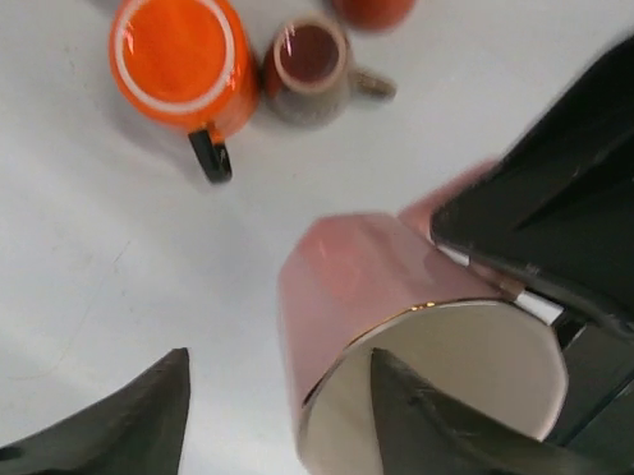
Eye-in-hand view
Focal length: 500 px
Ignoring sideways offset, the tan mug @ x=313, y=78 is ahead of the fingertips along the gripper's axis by 20 cm.
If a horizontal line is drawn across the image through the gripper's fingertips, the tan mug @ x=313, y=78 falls above it.
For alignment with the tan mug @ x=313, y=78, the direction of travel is right.
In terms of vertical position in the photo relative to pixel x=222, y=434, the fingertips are further up.
